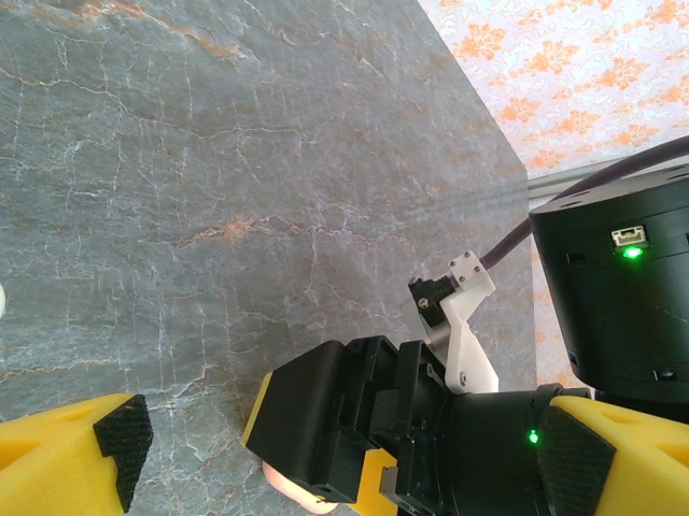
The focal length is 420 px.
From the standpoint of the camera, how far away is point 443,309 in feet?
0.721

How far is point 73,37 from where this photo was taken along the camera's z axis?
17.3cm

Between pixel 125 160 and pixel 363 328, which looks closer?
pixel 125 160

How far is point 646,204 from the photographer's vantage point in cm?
11.1

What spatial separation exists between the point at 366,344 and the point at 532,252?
0.628 meters

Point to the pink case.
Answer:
(291, 487)

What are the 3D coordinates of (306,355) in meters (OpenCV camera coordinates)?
(-0.015, 0.044, 0.193)

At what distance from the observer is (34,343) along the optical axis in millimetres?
149

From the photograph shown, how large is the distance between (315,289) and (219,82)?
13.2cm

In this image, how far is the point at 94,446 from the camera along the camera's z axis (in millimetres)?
74

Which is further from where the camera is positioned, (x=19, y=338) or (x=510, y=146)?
(x=510, y=146)

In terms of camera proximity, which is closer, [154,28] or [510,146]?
[154,28]

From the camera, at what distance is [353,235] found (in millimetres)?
308

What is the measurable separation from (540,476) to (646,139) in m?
0.679

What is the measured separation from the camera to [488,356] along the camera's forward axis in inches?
18.85

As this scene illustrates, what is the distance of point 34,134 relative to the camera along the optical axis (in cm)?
15.7

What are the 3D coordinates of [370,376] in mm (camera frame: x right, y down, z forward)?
(13, 48, 171)

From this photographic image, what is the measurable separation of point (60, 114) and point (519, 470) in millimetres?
217
